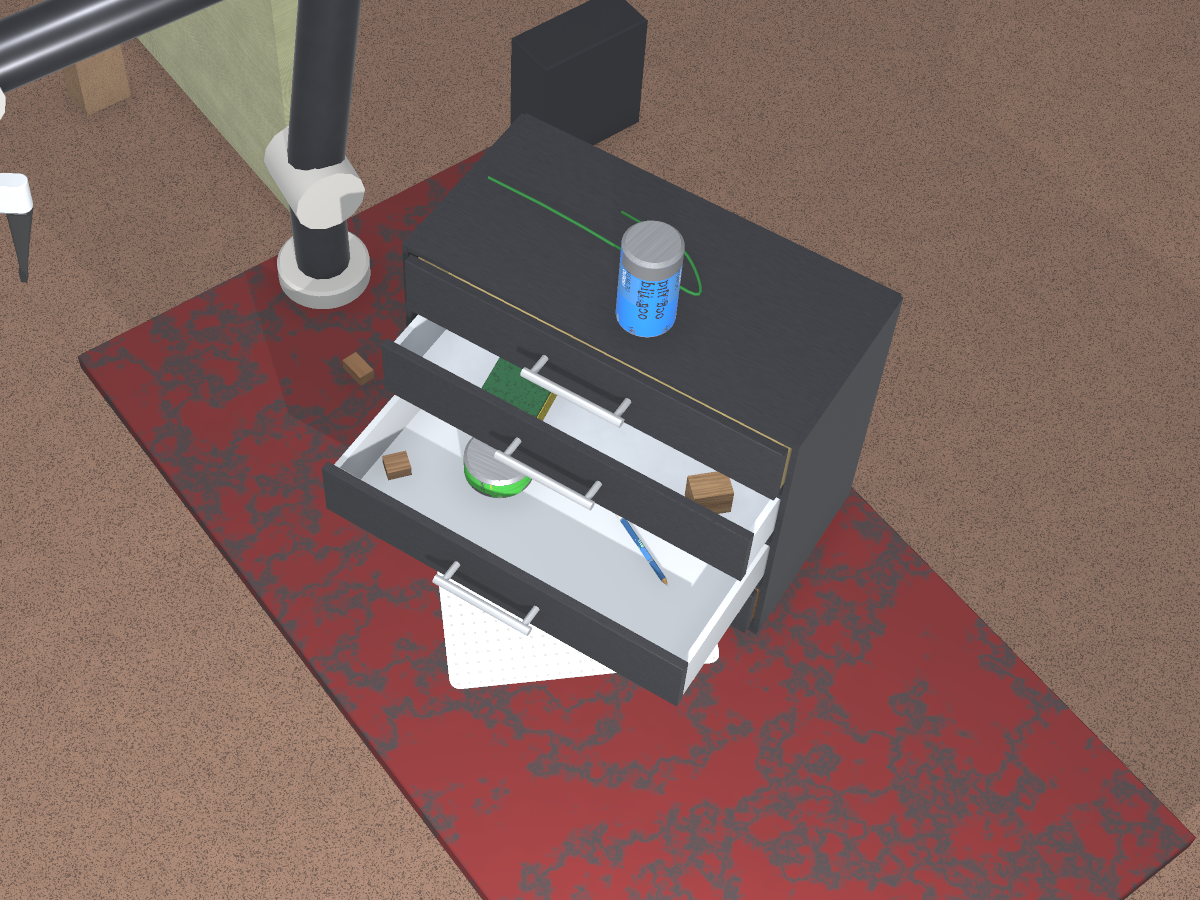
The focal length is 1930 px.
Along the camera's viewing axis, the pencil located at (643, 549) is 7.4 ft out.
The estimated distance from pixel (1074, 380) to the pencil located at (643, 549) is 5.8 ft.
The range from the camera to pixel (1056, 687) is 11.1 ft.
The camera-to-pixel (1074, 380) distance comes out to 12.4 ft.
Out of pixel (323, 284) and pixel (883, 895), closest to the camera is pixel (883, 895).
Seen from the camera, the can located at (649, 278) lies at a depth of 6.6 ft.
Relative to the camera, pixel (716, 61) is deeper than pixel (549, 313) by 7.0 ft.
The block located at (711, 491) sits 7.1 ft from the camera.
